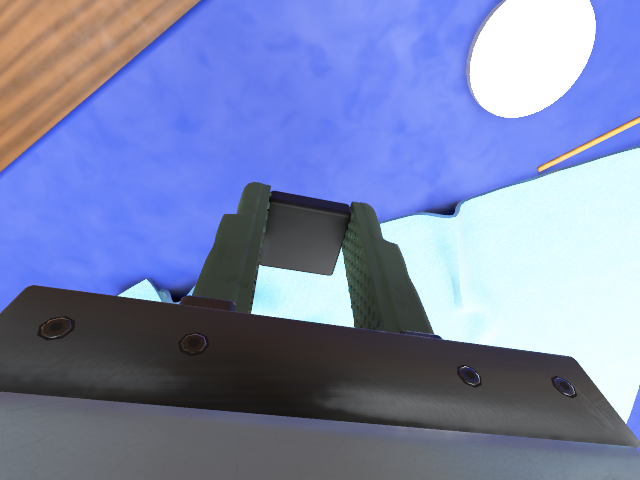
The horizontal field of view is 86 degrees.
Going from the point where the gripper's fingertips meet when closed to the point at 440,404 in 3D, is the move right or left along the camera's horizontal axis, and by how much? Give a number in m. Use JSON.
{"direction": "right", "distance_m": 0.026}

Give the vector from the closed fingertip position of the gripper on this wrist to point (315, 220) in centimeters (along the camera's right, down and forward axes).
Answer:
(0.4, 0.4, -0.9)

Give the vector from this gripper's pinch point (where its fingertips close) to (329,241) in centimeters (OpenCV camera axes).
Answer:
(1.0, 1.3, -0.3)

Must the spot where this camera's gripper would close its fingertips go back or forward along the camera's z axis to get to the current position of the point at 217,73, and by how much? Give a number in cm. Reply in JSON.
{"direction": "forward", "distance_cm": 14.2}

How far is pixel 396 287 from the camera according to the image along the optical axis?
0.104m

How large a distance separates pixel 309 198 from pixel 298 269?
0.111 ft

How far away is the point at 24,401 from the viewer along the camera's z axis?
0.044 m

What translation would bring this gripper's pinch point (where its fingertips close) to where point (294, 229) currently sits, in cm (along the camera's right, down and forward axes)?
(-0.5, 0.8, -0.7)

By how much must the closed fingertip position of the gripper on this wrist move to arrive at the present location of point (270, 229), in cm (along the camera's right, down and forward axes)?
(-1.5, 0.8, -0.7)

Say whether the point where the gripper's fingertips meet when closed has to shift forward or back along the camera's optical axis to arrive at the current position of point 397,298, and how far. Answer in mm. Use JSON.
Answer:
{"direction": "back", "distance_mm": 53}

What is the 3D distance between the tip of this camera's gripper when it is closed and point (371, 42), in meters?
0.207

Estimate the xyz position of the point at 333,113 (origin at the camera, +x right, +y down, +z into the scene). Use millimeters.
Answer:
(12, -116, 316)

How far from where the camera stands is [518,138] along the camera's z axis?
1.101 ft

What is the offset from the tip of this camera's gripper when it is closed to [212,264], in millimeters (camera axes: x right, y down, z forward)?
(-24, 19, -59)

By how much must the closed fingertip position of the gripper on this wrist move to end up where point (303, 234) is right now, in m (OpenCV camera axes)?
(-0.002, 0.010, -0.005)

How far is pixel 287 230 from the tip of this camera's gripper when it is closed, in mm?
13

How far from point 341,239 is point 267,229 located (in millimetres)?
32

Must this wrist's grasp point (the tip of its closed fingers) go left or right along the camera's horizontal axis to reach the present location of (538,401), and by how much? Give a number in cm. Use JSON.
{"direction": "right", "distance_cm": 4.6}

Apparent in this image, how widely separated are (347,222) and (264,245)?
0.037m

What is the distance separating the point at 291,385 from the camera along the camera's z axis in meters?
0.055
